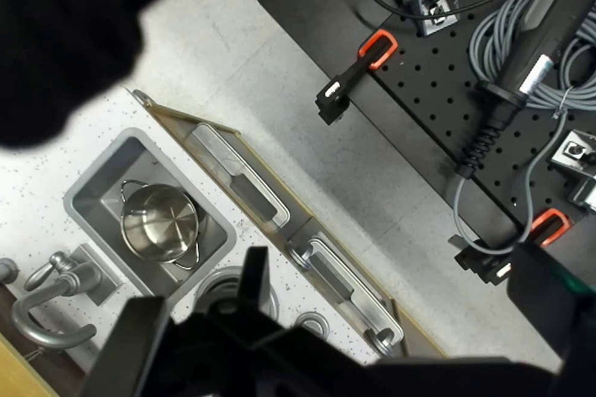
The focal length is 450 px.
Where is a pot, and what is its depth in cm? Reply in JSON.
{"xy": [159, 224], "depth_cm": 74.2}
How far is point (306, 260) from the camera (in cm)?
72.9
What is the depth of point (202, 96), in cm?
130.3
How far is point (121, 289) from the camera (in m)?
0.730
